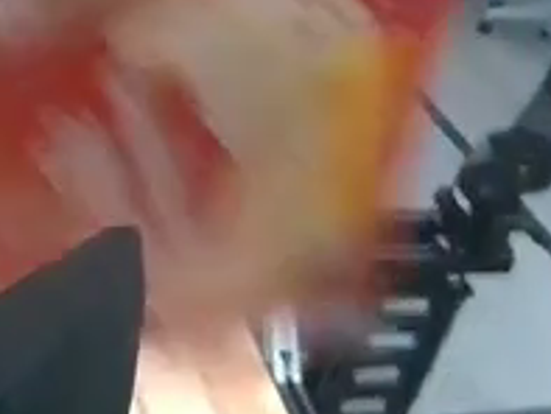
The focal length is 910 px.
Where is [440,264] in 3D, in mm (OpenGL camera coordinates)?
(150, -50, -831)

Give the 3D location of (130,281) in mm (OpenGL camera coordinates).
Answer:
(-15, -8, -98)

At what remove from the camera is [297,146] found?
175 millimetres

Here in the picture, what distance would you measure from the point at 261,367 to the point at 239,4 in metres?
0.548

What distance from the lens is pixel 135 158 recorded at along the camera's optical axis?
16.4cm

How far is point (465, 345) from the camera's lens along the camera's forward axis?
2.202m

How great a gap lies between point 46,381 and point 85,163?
0.091m

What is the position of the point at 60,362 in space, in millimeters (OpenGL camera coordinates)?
(-18, -13, -77)

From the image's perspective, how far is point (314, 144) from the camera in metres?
0.177

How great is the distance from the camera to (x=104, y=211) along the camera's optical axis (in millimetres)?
167

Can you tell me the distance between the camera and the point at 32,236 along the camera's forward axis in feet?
0.548

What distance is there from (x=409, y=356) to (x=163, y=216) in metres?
0.726

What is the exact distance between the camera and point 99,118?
0.518 feet

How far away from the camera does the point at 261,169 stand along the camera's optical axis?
0.569 ft

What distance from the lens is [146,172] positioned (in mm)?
166

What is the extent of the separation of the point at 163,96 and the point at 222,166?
0.74 inches
